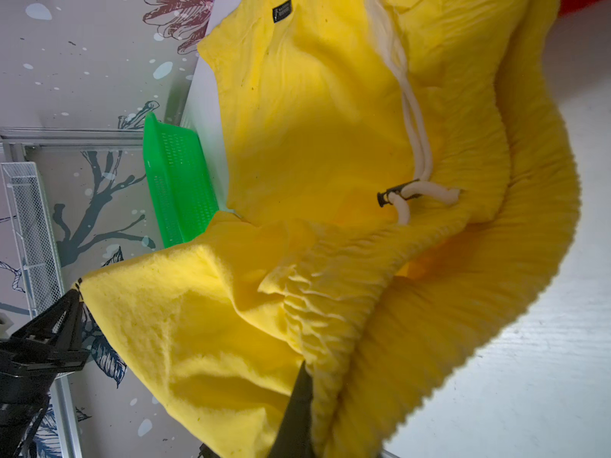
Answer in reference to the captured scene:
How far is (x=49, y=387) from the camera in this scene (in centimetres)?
38.2

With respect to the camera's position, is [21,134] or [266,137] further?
[21,134]

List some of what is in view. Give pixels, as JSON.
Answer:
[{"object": "gathered elastic waistband", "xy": [456, 297]}, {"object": "drawstring", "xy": [416, 131]}]

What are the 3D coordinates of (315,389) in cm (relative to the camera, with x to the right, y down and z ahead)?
(0.3, 4.4, 7.5)

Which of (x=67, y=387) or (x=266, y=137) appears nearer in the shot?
(x=266, y=137)

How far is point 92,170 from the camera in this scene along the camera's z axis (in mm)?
772

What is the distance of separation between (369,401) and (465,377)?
0.675 ft

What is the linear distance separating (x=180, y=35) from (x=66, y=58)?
22.8 cm

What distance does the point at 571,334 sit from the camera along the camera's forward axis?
15.7cm

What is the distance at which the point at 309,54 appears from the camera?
10.52 inches

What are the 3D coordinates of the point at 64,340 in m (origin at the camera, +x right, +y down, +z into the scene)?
(-0.337, 0.147, 0.391)

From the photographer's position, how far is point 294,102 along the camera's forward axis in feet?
0.987

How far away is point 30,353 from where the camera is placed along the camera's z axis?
0.372m

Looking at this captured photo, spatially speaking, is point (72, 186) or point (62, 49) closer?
point (62, 49)

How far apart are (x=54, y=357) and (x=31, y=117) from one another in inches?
23.42

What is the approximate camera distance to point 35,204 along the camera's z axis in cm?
66.3

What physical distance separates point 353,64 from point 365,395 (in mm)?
243

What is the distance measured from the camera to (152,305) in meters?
0.240
